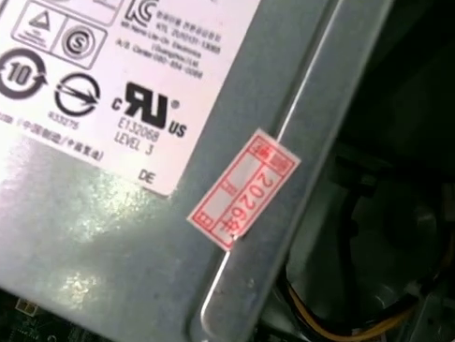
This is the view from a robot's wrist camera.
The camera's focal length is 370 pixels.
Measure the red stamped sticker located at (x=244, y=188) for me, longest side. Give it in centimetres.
1.5 centimetres.
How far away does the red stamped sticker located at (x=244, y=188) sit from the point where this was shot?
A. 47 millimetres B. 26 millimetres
A
